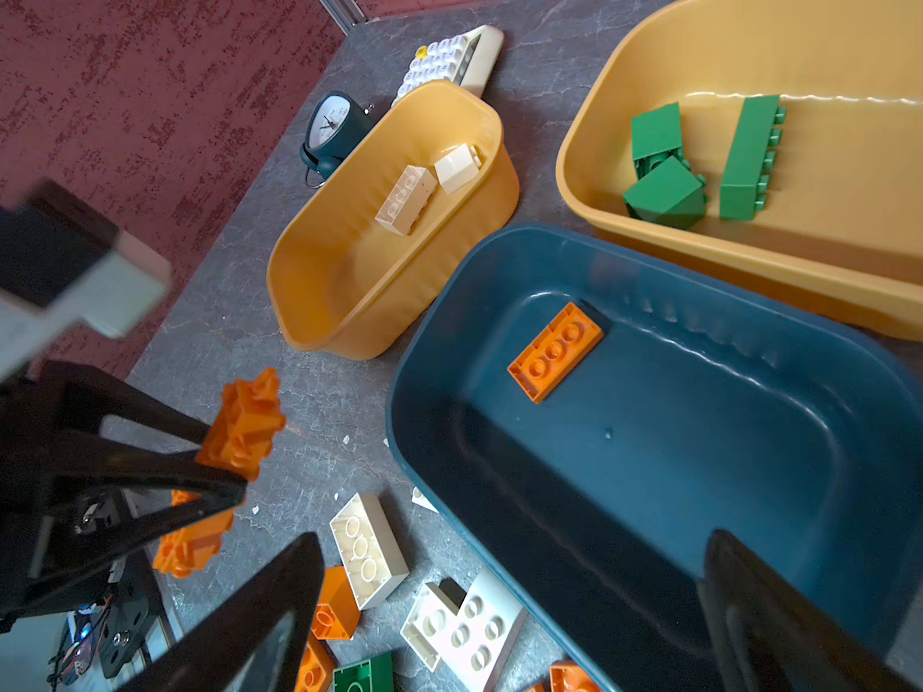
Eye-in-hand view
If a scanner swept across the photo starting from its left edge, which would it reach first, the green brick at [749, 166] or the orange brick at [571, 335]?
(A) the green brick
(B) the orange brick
(B)
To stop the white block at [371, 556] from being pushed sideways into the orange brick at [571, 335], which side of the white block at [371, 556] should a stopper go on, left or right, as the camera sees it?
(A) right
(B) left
(A)
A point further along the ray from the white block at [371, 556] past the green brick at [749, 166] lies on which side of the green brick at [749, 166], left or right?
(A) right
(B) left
(A)
